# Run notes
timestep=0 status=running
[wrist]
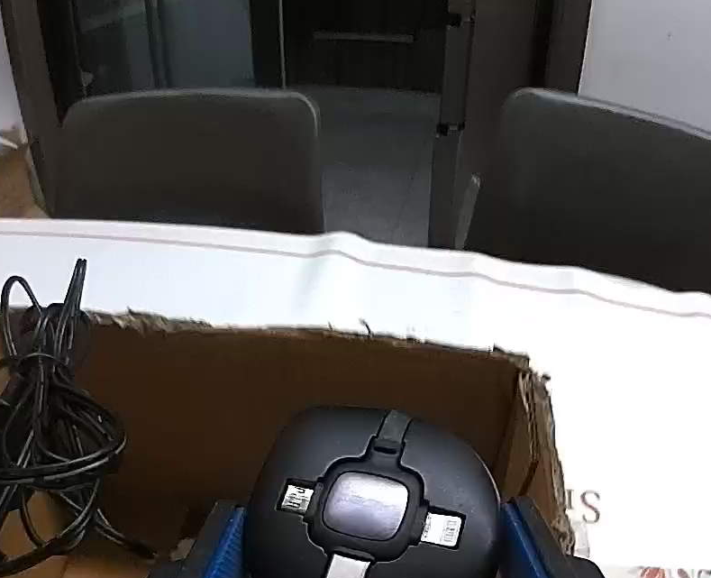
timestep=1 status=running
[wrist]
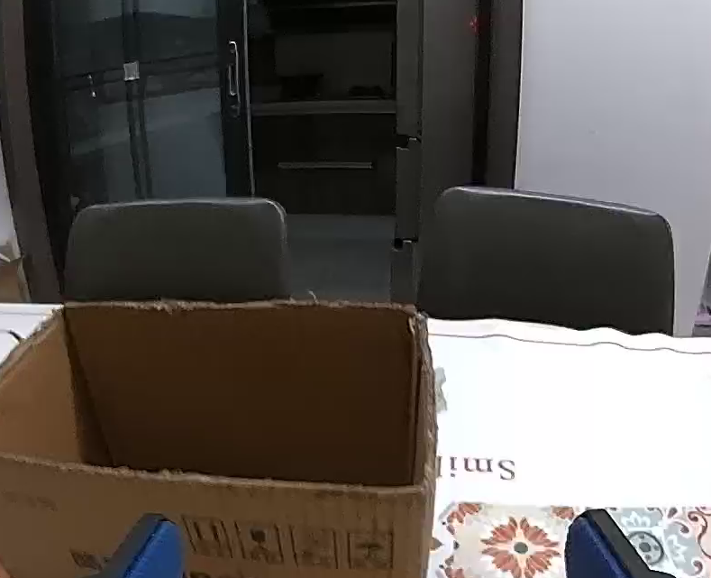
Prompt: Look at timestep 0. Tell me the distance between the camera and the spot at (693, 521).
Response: 11.0 in

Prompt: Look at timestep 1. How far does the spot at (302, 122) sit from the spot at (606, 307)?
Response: 111.4 in

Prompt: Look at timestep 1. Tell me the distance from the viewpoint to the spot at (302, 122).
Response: 129.0 in

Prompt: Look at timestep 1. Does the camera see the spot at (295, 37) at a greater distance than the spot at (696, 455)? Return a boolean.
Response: true

